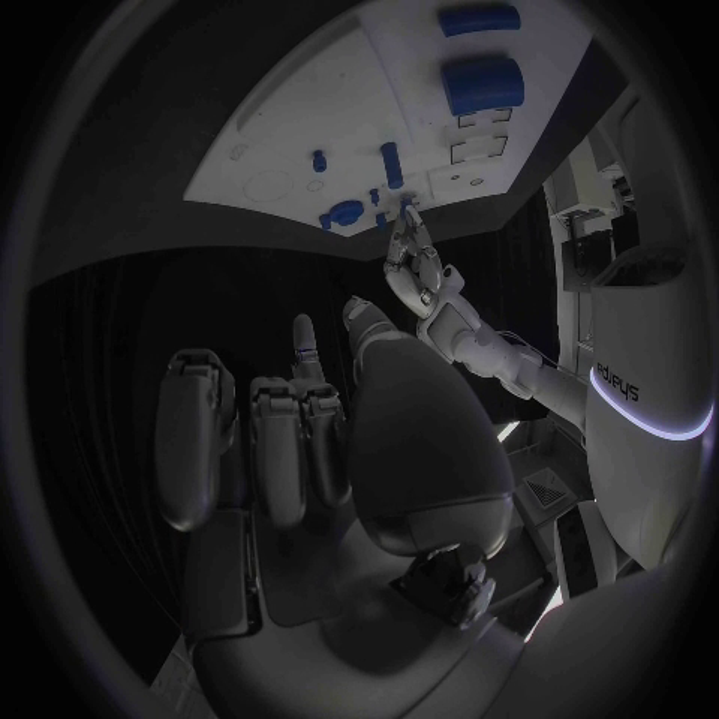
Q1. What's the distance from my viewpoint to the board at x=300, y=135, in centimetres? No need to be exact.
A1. Around 12 cm.

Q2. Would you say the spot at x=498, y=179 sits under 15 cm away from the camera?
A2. Nope

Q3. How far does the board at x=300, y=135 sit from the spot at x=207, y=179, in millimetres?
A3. It's about 104 mm.

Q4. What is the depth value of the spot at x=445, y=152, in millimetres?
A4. 183 mm from the camera.

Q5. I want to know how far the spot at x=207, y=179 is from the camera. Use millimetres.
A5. Roughly 139 mm.

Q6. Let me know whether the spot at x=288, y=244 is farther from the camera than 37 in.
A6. Nope

